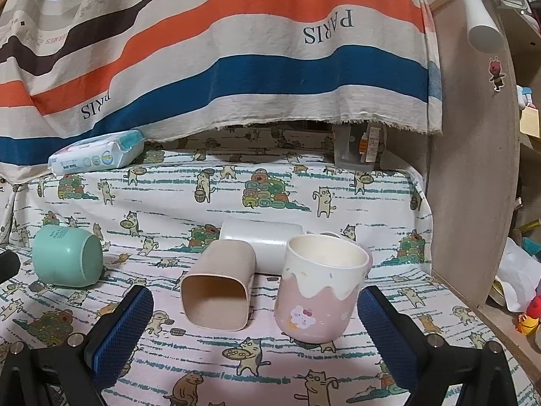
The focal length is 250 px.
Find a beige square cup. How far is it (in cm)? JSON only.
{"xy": [222, 286], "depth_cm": 29.5}
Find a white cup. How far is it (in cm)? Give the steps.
Position in the image: (268, 240)
Endpoints: (257, 272), (262, 221)
Size in pixels = sqrt((262 - 257)^2 + (272 - 221)^2) = 51 px
Actual size: about 7.2 cm
Distance from the camera = focal length * actual size / size in pixels = 250 * 7.2 / 51 = 35.3 cm
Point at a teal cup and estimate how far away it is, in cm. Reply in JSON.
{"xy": [69, 256], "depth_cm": 25.2}
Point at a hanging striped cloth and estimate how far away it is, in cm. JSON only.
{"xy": [216, 45], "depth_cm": 32.2}
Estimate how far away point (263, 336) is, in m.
0.234
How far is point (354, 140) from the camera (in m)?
0.365
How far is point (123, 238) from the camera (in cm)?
43.2
